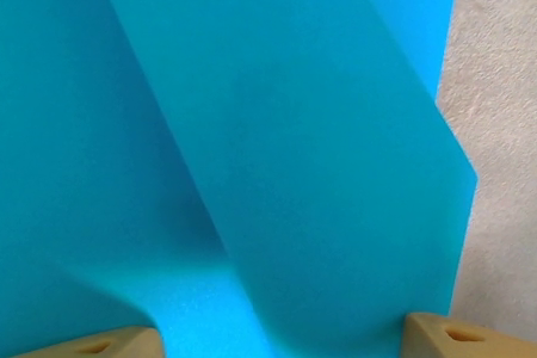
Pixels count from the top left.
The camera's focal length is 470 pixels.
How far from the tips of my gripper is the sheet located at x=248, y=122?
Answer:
Estimated at 1.7 in.
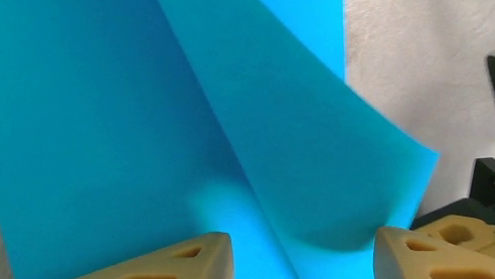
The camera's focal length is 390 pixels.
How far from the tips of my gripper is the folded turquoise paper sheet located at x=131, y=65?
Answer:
Estimated at 2.2 in.
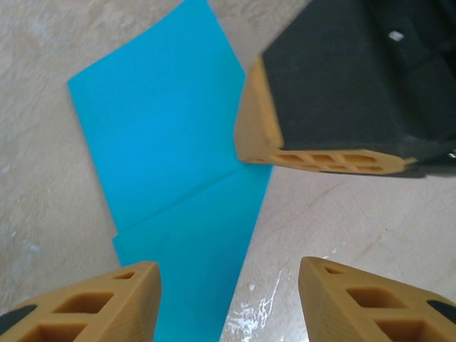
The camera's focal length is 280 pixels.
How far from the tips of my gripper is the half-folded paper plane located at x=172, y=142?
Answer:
Estimated at 3.3 in.
